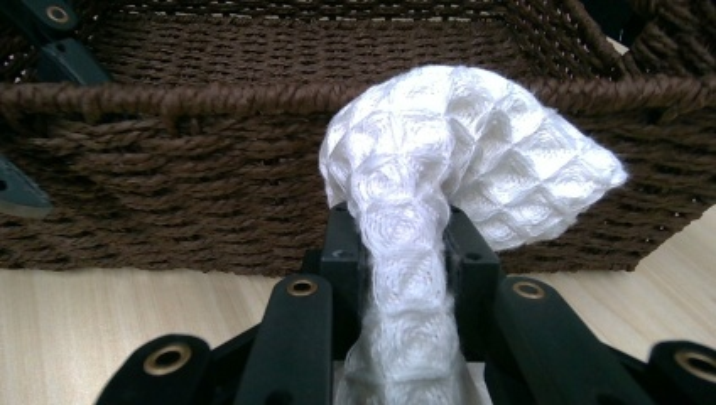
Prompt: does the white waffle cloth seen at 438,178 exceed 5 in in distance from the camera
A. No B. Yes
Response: A

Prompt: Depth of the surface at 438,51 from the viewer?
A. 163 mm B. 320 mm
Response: B

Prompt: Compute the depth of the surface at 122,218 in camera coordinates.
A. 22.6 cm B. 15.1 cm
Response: B

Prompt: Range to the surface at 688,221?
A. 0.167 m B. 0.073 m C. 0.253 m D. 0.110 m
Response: A

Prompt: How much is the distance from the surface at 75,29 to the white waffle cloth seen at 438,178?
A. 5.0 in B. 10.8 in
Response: A

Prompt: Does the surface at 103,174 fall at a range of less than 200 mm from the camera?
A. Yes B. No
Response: A

